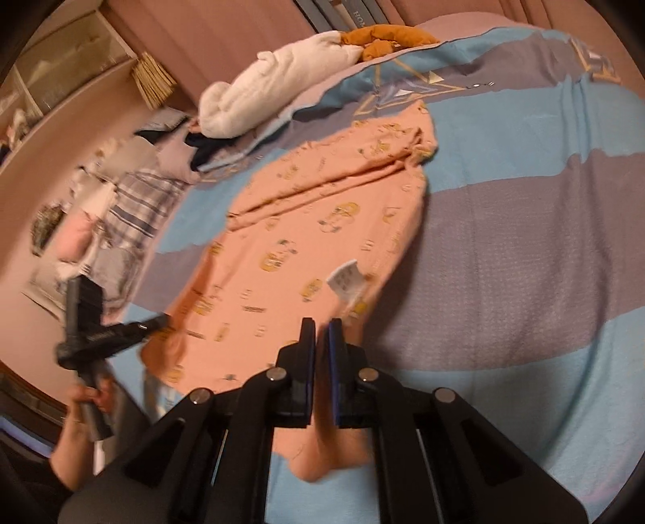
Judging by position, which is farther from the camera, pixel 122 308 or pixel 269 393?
pixel 122 308

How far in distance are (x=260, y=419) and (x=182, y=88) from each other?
198.2cm

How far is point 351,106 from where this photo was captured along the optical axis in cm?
50.2

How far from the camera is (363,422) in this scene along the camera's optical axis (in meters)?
0.067

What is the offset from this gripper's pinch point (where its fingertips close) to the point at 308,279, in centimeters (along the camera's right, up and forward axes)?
(-1.5, 2.1, 10.2)

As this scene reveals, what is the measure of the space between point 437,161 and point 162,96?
1837mm

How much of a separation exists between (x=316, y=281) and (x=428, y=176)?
0.526ft

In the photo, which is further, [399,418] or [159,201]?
[159,201]

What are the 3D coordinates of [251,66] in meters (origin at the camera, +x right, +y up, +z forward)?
(-0.228, 0.621, 0.570)

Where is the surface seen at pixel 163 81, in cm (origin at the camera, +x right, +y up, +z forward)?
(-105.2, 119.8, 102.7)

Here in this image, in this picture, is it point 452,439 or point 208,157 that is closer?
point 452,439

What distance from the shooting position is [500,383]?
102 mm

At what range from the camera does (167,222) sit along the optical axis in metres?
0.819

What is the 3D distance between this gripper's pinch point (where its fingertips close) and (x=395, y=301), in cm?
6.7

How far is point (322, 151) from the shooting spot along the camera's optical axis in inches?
15.51

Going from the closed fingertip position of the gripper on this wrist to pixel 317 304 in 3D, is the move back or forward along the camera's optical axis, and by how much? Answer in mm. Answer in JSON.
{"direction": "forward", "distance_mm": 79}

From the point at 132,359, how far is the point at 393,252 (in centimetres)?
49.0

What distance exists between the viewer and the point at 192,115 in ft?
4.442

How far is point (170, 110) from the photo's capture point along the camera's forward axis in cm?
122.7

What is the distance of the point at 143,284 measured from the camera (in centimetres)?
54.1

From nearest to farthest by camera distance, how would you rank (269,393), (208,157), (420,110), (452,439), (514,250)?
(452,439) < (269,393) < (514,250) < (420,110) < (208,157)

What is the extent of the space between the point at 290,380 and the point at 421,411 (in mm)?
45

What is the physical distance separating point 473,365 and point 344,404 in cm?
9.7

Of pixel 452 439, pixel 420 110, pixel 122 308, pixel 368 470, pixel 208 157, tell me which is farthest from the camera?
pixel 208 157

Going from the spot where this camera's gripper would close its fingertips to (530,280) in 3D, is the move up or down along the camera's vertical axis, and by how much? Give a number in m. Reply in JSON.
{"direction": "up", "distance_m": 0.025}

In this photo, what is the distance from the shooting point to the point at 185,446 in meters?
0.044

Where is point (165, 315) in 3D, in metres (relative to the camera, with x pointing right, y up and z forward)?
(-0.199, -0.066, 0.261)
